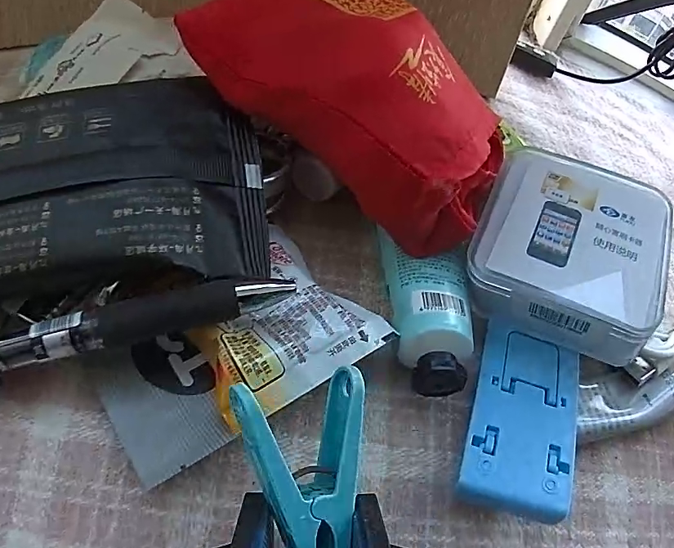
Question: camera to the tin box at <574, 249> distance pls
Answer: 15.4 centimetres

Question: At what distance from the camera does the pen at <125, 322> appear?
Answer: 12.4 centimetres

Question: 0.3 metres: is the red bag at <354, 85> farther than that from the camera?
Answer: nope

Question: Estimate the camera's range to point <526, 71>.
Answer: 30.7 centimetres

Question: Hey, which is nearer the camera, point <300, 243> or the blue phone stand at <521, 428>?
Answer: the blue phone stand at <521, 428>

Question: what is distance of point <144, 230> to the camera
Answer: 12.8 centimetres

